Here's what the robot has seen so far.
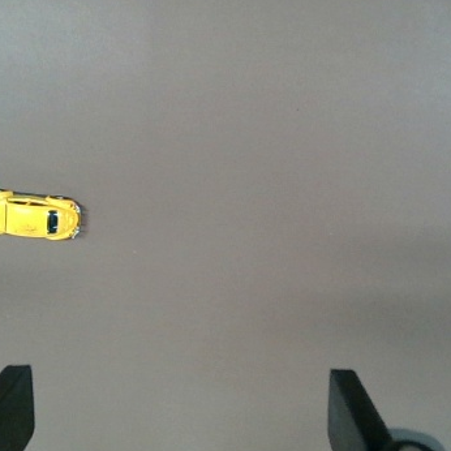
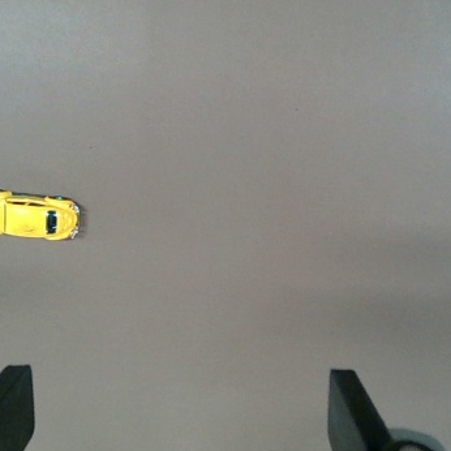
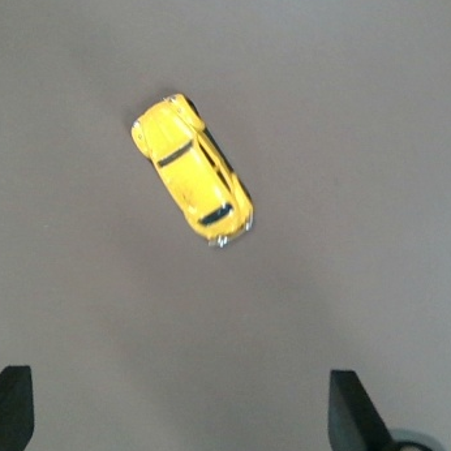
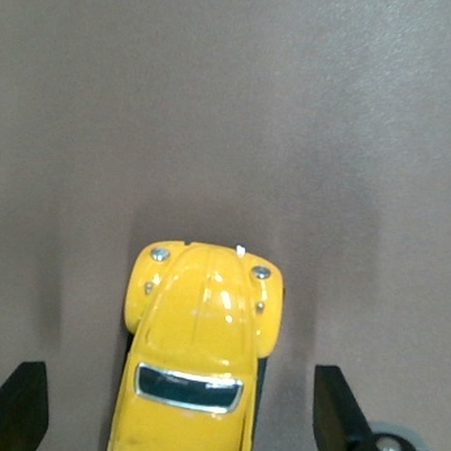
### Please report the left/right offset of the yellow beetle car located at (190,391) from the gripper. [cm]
Right: 0.3 cm

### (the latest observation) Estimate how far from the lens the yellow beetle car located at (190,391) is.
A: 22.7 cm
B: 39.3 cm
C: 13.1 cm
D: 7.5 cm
C

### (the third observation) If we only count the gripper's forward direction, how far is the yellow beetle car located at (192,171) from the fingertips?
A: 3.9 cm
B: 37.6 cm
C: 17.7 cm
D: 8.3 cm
C

